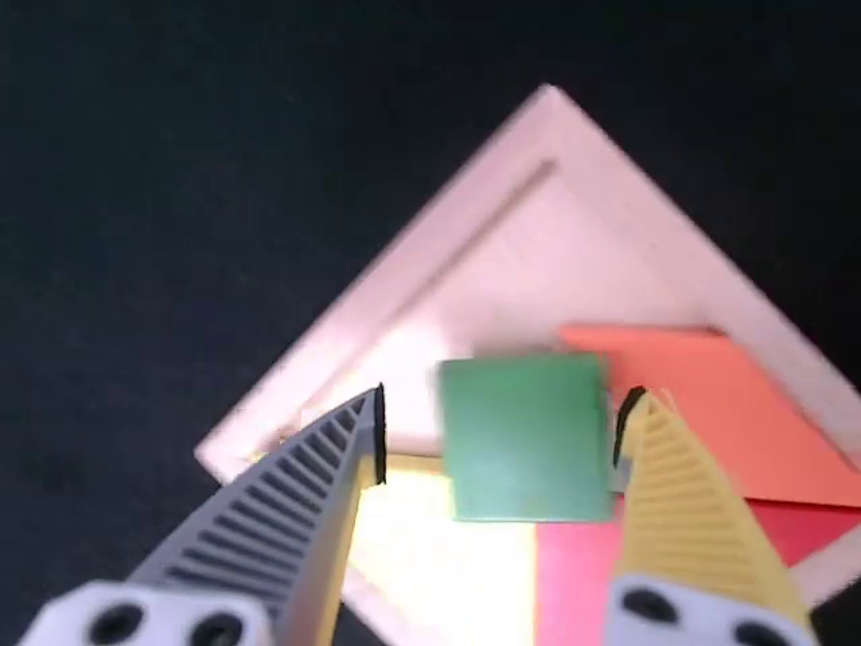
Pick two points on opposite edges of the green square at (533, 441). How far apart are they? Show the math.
Actual span ~ 3.6 cm
Edges: (527, 353), (539, 521)
Span in the image = sqrt((539 - 527)**2 + (521 - 353)**2) = 168 px
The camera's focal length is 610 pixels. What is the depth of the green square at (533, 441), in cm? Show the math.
Distance = focal length * actual span / span in the image = 610 * 3.6 / 168 = 13.1 cm
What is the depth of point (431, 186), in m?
0.142
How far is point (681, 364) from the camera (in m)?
0.133
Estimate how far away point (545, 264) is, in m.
0.138
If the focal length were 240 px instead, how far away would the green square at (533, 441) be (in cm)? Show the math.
Distance = focal length * actual span / span in the image = 240 * 3.6 / 168 = 5.1 cm
